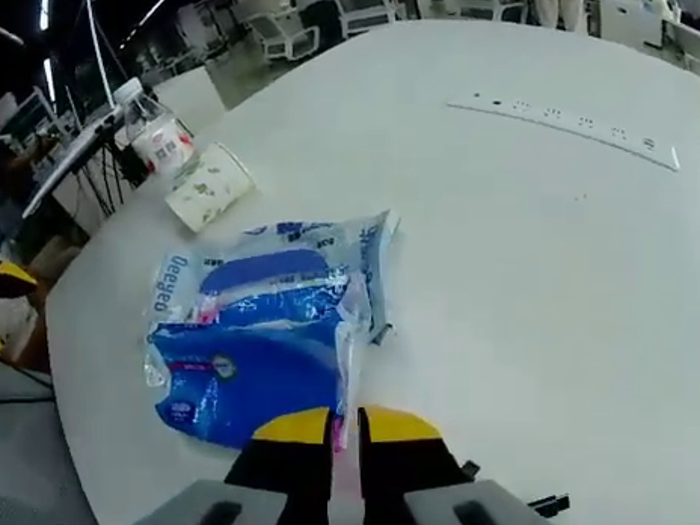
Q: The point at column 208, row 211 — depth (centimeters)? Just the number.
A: 29.1
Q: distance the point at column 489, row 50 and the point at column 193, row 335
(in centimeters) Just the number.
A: 62.9
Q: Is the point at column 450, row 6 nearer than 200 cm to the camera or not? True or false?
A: False.
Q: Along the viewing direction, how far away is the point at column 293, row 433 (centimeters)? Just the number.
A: 8.7
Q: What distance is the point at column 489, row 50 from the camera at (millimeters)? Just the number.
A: 452
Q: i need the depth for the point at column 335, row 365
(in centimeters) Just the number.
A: 12.7
